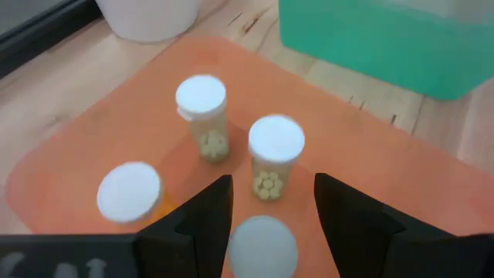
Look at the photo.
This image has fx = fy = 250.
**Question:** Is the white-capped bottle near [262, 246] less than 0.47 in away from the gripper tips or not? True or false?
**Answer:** False

